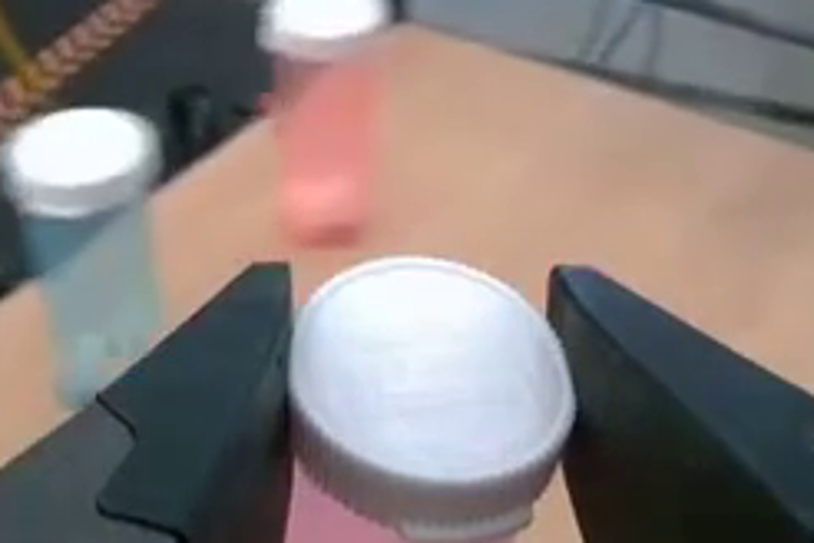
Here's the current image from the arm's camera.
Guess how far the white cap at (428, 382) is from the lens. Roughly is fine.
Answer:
92 mm
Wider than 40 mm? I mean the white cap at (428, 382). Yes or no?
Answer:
no
